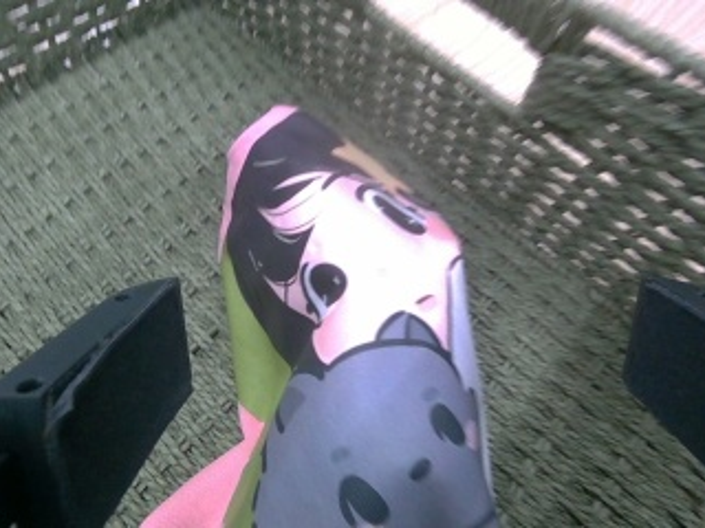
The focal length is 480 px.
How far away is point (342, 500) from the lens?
10.1 centimetres

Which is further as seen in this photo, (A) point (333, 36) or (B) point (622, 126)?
(A) point (333, 36)

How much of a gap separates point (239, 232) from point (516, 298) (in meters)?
0.126

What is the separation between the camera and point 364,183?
0.527 ft

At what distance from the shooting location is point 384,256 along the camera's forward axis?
0.436 feet

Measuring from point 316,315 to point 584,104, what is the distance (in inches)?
4.35

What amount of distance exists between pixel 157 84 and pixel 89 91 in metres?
0.036

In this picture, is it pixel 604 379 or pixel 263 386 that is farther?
pixel 604 379

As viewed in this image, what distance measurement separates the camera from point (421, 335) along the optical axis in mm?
119

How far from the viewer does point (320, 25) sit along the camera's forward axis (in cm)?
23.0

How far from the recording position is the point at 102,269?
8.31 inches

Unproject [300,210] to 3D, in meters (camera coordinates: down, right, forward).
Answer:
(-0.017, -0.016, 0.153)

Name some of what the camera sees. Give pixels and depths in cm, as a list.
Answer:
- pink printed pouch (355, 331): 11.8 cm

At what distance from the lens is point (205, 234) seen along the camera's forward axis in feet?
0.730

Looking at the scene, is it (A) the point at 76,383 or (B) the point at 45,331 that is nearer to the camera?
(A) the point at 76,383

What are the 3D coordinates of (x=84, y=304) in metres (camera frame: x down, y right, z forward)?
(0.017, -0.113, 0.203)

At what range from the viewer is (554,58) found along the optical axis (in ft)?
0.496

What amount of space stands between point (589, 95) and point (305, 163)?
95 millimetres
